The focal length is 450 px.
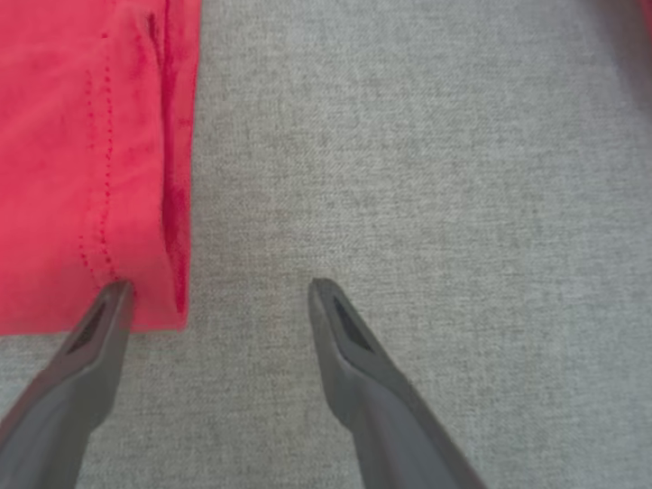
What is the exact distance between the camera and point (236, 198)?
12.0 cm

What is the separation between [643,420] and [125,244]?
14.5 centimetres

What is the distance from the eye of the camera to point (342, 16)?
0.14 m

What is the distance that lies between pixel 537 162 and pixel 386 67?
51 mm

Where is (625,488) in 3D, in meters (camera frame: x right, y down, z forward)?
(0.079, 0.065, 0.127)

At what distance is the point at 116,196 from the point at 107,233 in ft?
0.04

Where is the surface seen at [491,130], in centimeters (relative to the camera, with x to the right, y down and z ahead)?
(4.6, -3.2, 14.0)

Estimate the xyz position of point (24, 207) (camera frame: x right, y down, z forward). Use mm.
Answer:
(-80, -11, 107)

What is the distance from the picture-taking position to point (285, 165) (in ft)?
0.41

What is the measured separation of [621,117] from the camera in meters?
0.15

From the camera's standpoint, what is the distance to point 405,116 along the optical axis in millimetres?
136

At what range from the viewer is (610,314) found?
0.443 feet

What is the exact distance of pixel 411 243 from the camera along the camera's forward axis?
127 millimetres

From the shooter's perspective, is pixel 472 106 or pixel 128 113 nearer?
pixel 128 113

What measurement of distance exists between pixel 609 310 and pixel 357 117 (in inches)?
3.42

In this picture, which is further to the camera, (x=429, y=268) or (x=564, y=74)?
(x=564, y=74)

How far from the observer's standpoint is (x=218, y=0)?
0.439 ft

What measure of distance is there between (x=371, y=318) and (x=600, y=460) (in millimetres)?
72

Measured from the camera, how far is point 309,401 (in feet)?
0.37
